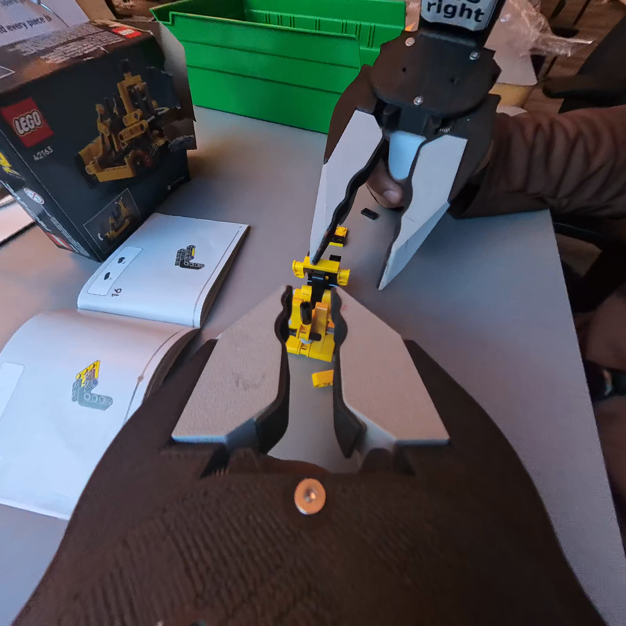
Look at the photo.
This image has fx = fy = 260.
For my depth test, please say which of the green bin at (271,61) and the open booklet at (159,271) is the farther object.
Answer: green bin
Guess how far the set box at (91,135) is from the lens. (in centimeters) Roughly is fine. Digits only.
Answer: 19
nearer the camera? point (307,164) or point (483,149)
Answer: point (483,149)
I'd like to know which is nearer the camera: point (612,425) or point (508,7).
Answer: point (612,425)
